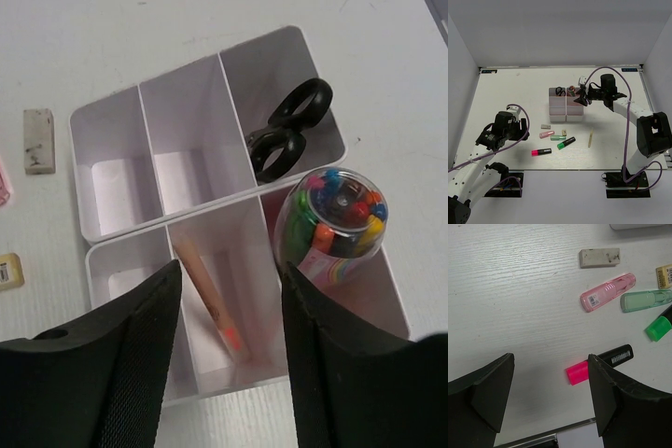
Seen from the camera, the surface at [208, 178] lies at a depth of 31.6 cm.
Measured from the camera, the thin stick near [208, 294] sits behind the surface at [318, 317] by 13.4 cm.
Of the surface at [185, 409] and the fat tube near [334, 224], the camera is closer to the fat tube near [334, 224].
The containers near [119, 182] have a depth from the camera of 30.6 cm.
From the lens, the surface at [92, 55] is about 34.6 cm away.
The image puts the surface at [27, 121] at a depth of 30.4 cm.
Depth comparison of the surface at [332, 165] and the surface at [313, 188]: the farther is the surface at [332, 165].
